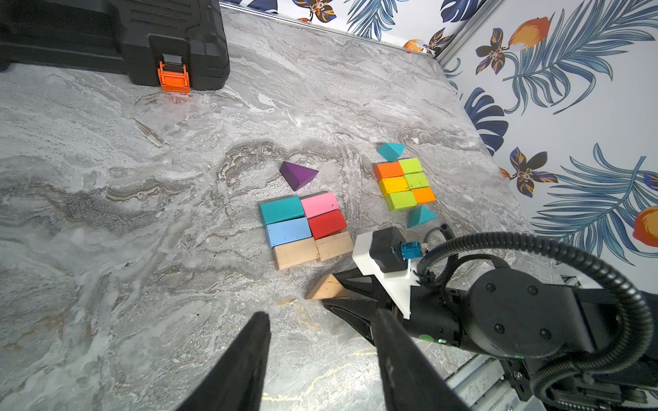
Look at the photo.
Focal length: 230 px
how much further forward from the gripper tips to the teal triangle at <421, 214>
299 millimetres.
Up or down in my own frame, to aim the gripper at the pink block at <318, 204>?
Down.
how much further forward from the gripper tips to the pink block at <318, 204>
250 millimetres.
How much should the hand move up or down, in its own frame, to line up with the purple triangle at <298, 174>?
52 millimetres down.
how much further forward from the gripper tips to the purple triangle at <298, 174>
280 millimetres.
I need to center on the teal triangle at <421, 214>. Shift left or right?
Right.
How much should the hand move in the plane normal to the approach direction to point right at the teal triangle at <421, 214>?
180 millimetres right and 134 millimetres down.
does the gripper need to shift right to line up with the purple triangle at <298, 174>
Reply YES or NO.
NO.
